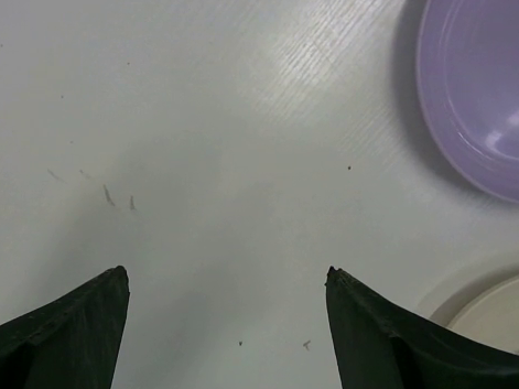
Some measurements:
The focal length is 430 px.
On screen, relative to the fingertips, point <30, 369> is lower.
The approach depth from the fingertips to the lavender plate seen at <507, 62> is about 18.2 cm.
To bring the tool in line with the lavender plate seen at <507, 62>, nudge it right.
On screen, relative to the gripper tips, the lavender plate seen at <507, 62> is higher.
